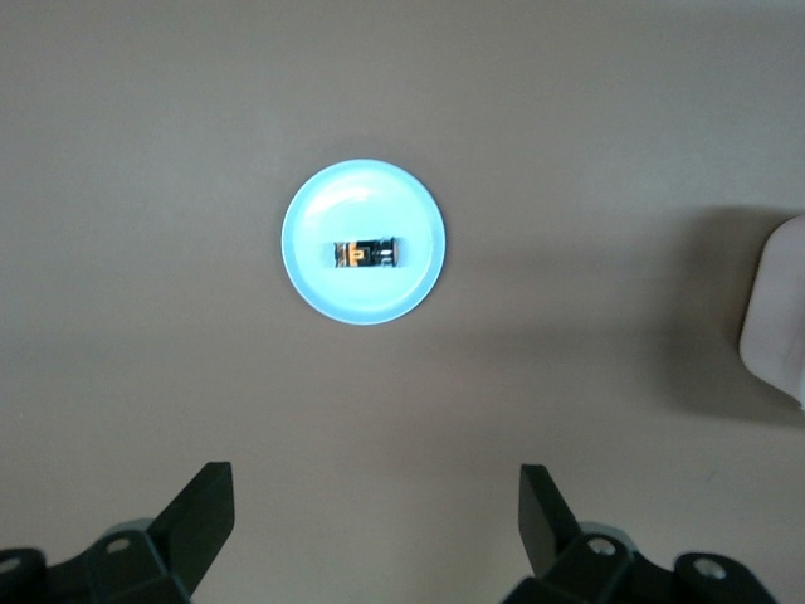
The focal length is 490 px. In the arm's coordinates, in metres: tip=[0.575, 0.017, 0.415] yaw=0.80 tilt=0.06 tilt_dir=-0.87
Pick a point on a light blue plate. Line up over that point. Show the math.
Light blue plate: pixel (359, 200)
Going straight down, the gripper lands at: (400, 308)
Error right in the picture ≈ -0.044 m
Error up in the picture ≈ 0.124 m
Picture right, in the arm's axes = (cos(yaw), sin(yaw)) = (cos(0.80), sin(0.80)) = (0.697, 0.717)
Picture up, in the arm's axes = (-sin(yaw), cos(yaw)) = (-0.717, 0.697)
Move = error right × picture right + error up × picture up = -0.044 × (0.697, 0.717) + 0.124 × (-0.717, 0.697) = (-0.120, 0.055) m
Goal = tip + move = (0.575, 0.017) + (-0.120, 0.055) = (0.455, 0.072) m
Distance to move = √((-0.120)² + 0.055²) = 0.132 m
Lined up before moving (within 0.02 m)? 0.132 ≥ 0.02, so no
